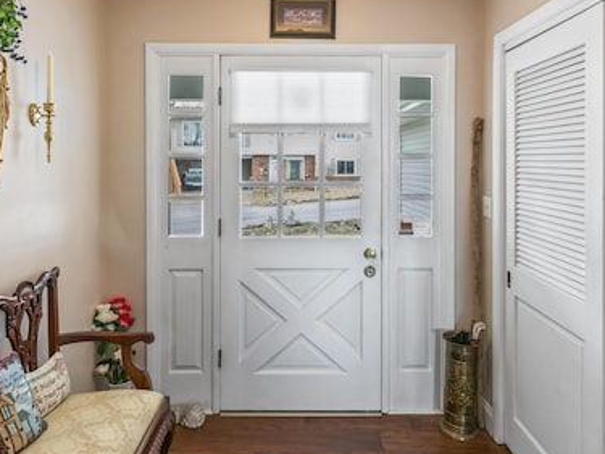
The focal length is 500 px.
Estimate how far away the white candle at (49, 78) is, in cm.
213.7
